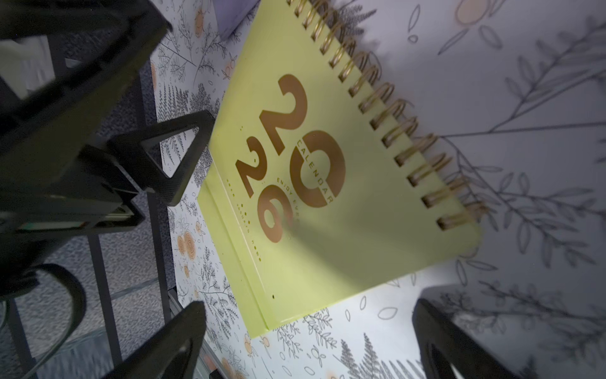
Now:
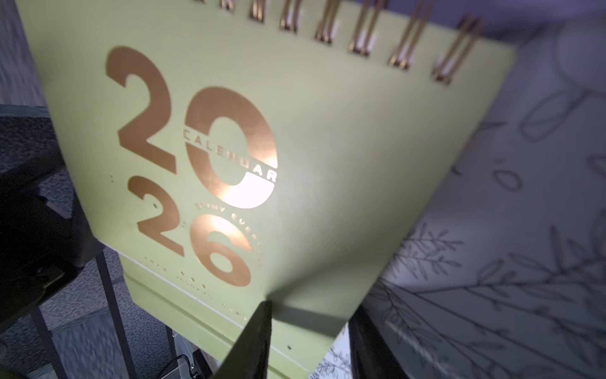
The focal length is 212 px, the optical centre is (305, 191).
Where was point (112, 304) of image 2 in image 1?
[108, 329]
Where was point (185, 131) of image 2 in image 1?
moved
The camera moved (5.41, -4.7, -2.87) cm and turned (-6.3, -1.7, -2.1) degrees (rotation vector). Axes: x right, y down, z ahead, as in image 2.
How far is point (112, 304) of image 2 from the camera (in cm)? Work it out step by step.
In image 1: (108, 329)
Lens distortion: small, but non-square pixels can throw off triangulation
Estimated depth ≈ 44.6 cm
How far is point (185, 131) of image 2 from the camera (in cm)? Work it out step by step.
In image 1: it moved, so can't triangulate
Estimated depth ≈ 7.2 cm
